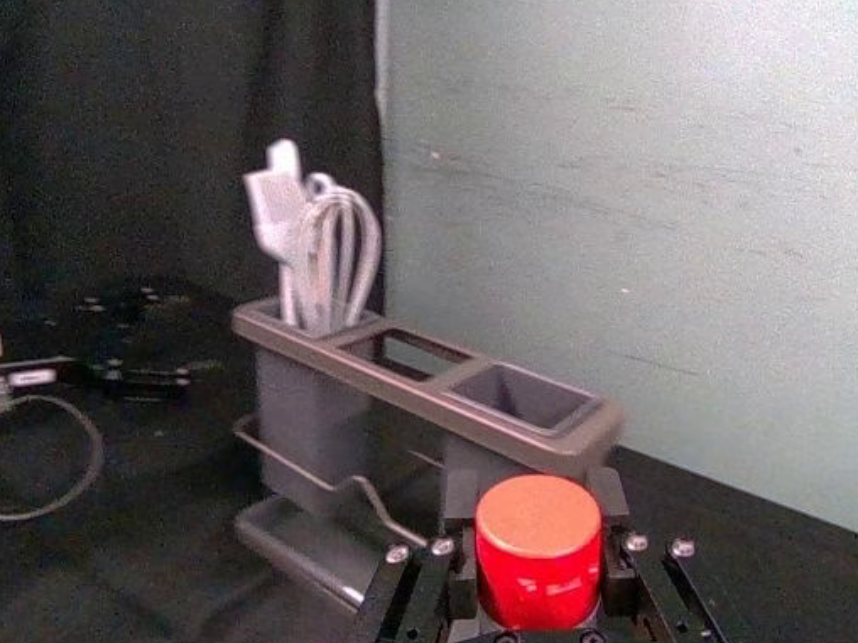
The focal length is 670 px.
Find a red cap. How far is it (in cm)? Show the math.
Position in the image: (539, 552)
Edges: (475, 552), (603, 552)
Span in pixels = 603 - 475 = 128 px
Actual span ≈ 2.5 cm
Distance = focal length · actual span / span in pixels = 670 · 2.5 / 128 = 13.1 cm
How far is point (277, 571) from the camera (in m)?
0.415
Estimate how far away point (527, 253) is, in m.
0.947
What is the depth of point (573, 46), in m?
0.848
